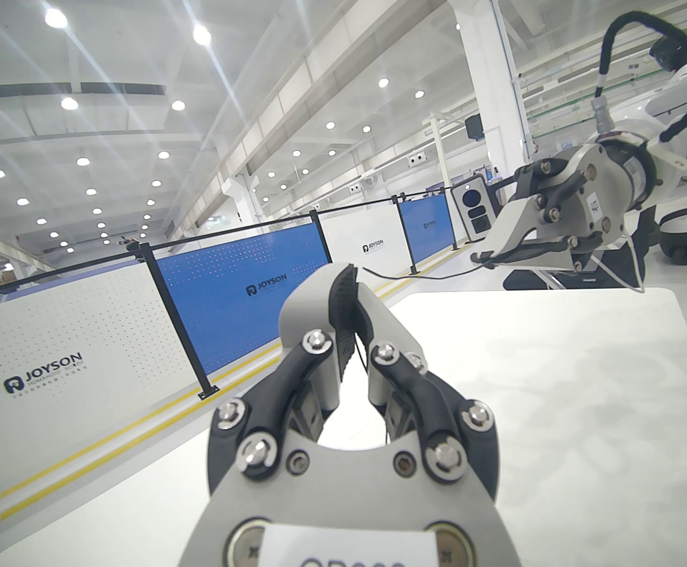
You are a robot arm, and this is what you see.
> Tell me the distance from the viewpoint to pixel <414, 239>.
374.0 cm from the camera.
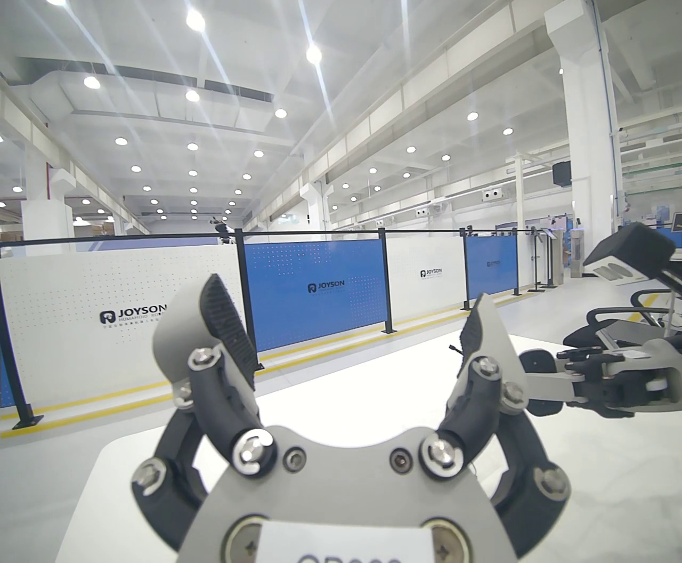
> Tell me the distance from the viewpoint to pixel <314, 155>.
627.6 cm from the camera.
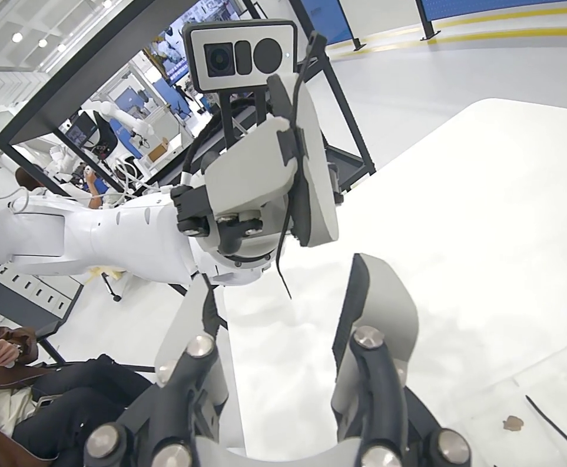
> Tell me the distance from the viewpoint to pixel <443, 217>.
36.6 cm from the camera.
